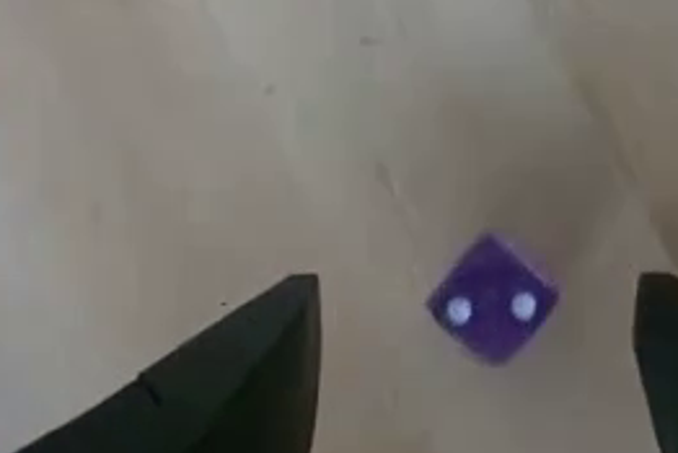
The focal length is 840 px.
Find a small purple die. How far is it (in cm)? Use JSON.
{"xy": [495, 296], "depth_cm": 10.4}
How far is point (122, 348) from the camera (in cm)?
11.9
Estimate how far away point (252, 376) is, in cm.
7.4
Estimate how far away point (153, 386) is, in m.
0.072
